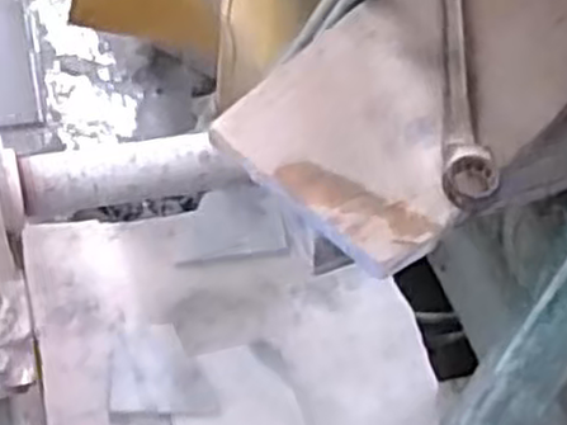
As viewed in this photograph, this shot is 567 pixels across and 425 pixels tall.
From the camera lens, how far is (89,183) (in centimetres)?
61.4

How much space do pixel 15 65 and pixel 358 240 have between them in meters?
1.295

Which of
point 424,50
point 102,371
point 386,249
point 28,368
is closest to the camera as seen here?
point 386,249

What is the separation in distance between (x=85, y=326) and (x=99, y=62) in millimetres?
897

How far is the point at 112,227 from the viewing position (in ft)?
2.899

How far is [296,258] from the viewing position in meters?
0.867

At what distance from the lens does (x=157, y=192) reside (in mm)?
630

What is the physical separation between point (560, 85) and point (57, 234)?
50.1 cm

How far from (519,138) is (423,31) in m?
0.086

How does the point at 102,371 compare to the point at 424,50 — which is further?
the point at 102,371

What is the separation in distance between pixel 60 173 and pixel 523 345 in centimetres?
30.8

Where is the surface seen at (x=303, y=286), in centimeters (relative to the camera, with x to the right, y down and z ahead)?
(1.8, 6.5, 85.2)

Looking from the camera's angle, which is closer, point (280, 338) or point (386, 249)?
point (386, 249)

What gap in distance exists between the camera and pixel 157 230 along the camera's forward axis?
87.0 centimetres

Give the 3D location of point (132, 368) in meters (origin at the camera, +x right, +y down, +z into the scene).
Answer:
(-0.125, 0.129, 0.787)

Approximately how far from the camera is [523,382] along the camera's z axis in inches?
19.50

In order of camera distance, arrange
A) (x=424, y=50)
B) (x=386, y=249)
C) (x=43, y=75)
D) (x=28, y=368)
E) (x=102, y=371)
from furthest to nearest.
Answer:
(x=43, y=75) > (x=102, y=371) > (x=28, y=368) > (x=424, y=50) > (x=386, y=249)

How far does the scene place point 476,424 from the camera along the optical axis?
0.526 metres

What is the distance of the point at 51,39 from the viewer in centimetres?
164.4

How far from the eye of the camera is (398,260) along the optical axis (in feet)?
1.484

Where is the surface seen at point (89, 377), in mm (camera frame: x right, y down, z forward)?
(-156, 133, 764)

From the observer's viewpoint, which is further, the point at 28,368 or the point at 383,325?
the point at 383,325

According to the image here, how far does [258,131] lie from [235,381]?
0.346 metres
